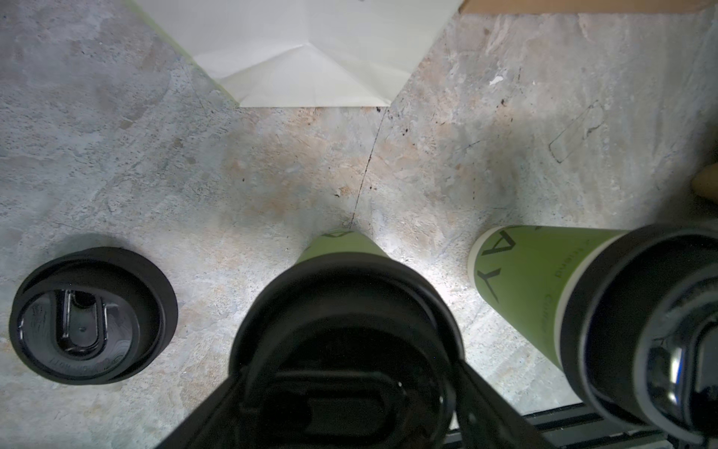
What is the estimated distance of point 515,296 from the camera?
15.0 cm

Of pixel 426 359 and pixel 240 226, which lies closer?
pixel 426 359

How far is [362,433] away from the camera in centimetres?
8.4

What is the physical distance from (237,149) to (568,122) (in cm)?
26.1

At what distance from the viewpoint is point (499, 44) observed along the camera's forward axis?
19.0cm

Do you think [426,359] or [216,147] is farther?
[216,147]

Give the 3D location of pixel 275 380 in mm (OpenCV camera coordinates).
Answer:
(-23, 42, 76)

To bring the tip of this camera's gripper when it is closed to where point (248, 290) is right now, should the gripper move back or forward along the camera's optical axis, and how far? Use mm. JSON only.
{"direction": "forward", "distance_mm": 102}

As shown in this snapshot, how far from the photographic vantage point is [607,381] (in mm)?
103

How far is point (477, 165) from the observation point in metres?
0.202

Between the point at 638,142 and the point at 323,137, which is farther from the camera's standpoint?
the point at 638,142

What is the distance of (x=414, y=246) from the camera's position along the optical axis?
20.7 centimetres

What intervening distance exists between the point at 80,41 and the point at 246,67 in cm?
13.7

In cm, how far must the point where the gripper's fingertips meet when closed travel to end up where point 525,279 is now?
11.3

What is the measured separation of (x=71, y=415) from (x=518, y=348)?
0.377 m

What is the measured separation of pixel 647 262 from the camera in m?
0.101

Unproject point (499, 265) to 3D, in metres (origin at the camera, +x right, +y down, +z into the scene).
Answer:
(0.099, 0.022, 0.169)

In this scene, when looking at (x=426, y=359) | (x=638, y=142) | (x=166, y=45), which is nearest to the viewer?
(x=426, y=359)

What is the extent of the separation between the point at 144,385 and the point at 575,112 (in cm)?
40.2

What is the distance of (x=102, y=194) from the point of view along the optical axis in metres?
0.176

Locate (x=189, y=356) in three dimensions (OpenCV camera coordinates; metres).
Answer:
(-0.129, 0.092, 0.199)

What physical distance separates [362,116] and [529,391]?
28.2cm

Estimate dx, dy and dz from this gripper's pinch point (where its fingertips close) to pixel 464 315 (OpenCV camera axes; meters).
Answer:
(0.098, 0.019, 0.127)

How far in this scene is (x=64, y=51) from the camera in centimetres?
16.1

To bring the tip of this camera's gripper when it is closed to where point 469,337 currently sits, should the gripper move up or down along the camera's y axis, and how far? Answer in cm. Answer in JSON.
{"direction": "down", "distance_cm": 3.8}

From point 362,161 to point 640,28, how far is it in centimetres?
24.3

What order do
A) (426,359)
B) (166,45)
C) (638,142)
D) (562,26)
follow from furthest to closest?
1. (638,142)
2. (562,26)
3. (166,45)
4. (426,359)
